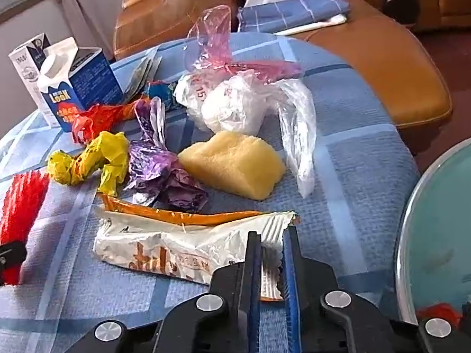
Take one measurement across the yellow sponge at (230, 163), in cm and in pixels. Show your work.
Physical size ≈ 3.8 cm
Edge pixels: (223, 191), (240, 132)
Size in the image = √((240 - 223)² + (191 - 132)²) = 61 px
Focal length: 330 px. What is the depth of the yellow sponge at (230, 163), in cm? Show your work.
Depth = focal length · physical size / size in the image = 330 · 3.8 / 61 = 20.6 cm
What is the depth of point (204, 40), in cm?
29.0
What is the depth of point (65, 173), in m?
0.264
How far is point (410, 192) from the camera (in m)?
0.188
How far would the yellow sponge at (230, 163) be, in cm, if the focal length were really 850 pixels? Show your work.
Depth = focal length · physical size / size in the image = 850 · 3.8 / 61 = 53.0 cm
